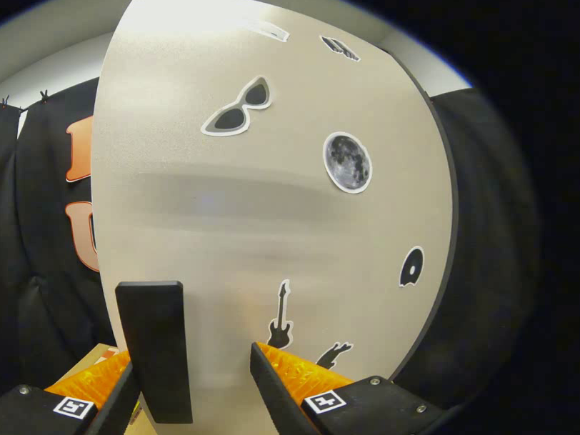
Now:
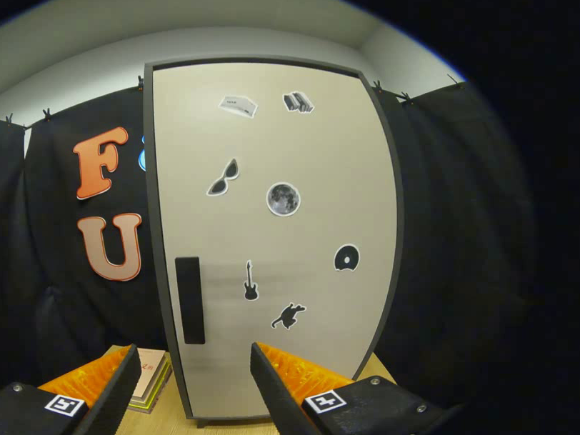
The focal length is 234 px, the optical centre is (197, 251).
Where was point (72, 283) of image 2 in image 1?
[58, 274]
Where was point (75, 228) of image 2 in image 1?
[63, 213]
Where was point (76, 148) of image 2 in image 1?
[70, 128]
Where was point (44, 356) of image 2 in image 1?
[27, 352]
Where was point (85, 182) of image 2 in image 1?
[75, 164]
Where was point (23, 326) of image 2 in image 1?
[5, 318]
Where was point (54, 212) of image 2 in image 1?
[42, 196]
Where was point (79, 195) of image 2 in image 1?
[68, 177]
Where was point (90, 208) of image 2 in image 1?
[78, 192]
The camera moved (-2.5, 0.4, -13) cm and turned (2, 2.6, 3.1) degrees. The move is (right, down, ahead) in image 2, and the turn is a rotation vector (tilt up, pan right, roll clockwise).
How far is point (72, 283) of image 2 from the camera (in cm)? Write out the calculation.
In image 1: (58, 274)
Lens distortion: too large to triangulate
Estimated depth ~ 85.3 cm
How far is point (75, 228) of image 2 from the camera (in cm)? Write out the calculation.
In image 1: (63, 213)
Lens distortion: too large to triangulate
Estimated depth ~ 79.1 cm
